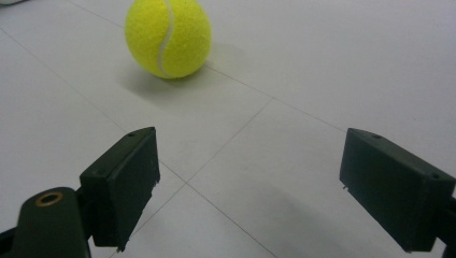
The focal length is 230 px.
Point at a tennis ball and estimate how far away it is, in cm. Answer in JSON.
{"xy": [167, 24], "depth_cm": 15.6}
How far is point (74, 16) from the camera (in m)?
0.305
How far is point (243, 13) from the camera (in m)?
0.281
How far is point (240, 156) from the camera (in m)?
0.149
